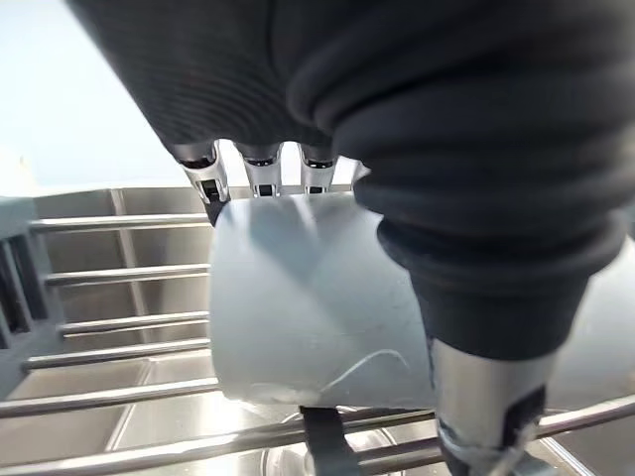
The cup at (x=299, y=308) is how far from point (x=542, y=367)? (in mm) A rough figure will do. Number only. 69
Of the cup at (x=299, y=308) and point (x=479, y=384), which sits deeper in the scene? cup at (x=299, y=308)
how far between point (x=580, y=316) and point (x=260, y=443)
(in mm) A rough figure will do. Number only. 120
Estimate the camera's range to point (x=544, y=401). (in mm) A rough figure will do. Number only. 73
